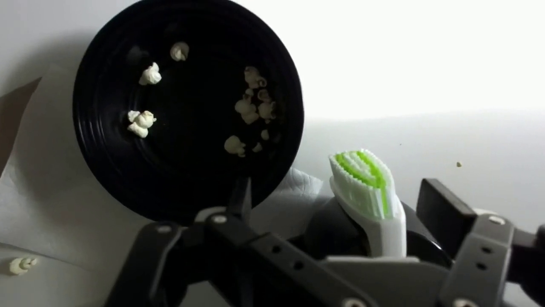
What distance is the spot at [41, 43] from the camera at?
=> Its depth is about 29.3 cm.
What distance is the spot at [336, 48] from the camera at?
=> Its depth is about 28.7 cm.
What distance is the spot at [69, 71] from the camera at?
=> Its depth is about 29.1 cm.
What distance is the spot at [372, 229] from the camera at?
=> Its depth is about 18.3 cm.
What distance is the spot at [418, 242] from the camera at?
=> Its depth is about 19.4 cm.
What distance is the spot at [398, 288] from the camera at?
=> Its depth is about 8.5 cm.
